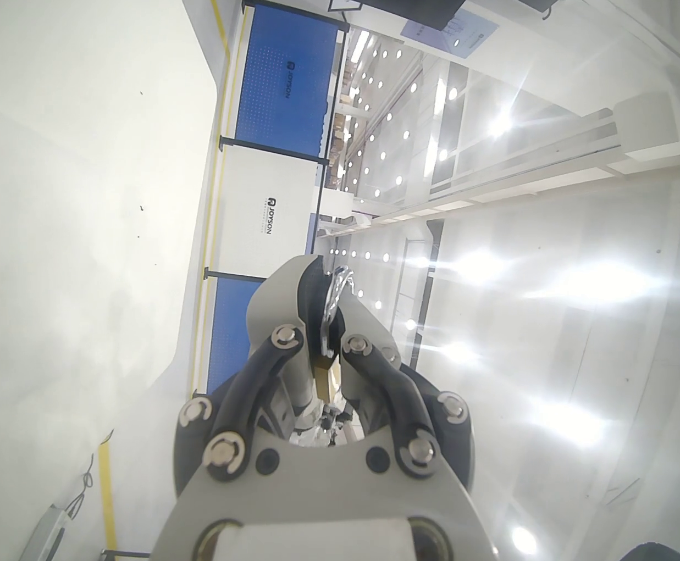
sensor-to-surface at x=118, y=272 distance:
30.6 cm.
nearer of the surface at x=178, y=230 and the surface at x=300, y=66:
The surface at x=178, y=230.
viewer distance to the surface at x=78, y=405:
26.4 cm.
